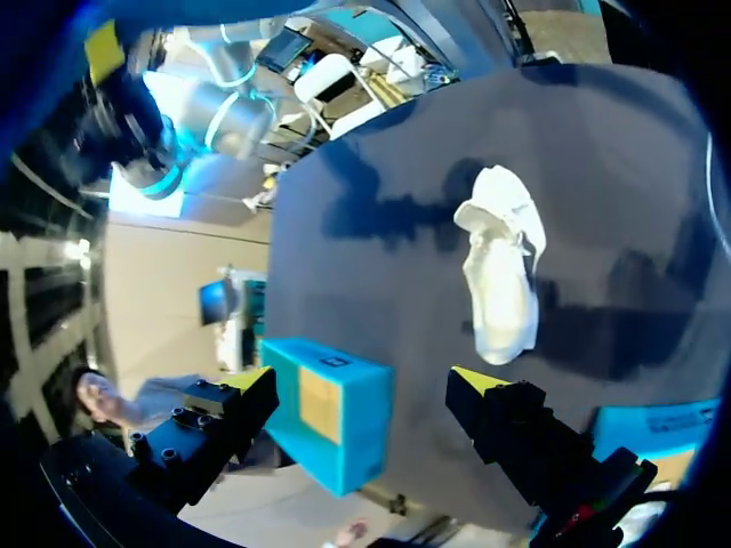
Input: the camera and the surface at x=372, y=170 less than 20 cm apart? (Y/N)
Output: N
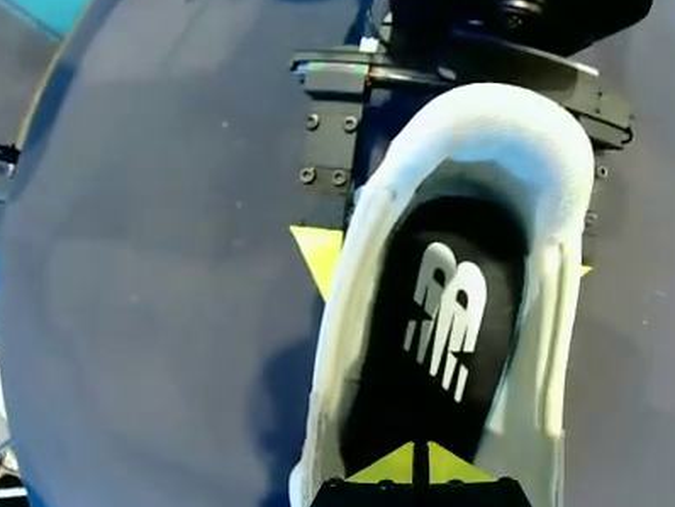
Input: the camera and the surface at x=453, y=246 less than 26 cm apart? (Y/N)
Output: Y
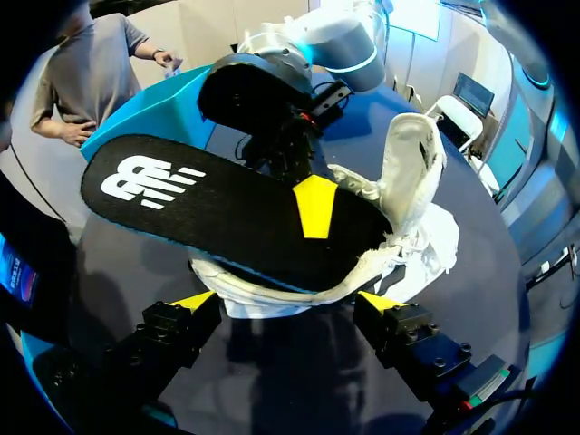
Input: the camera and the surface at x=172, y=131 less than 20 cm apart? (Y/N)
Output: N
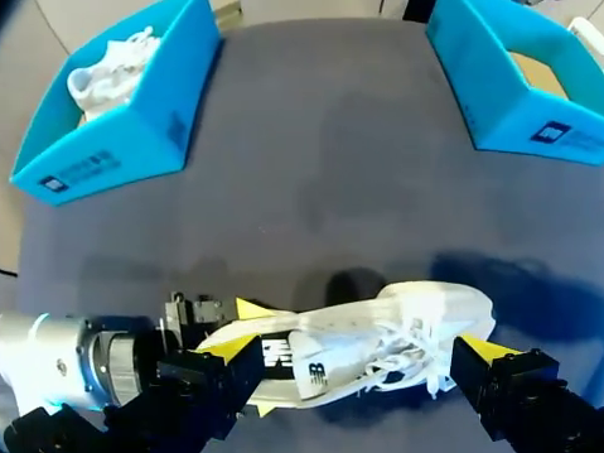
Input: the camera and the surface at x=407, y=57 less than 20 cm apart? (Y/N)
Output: N
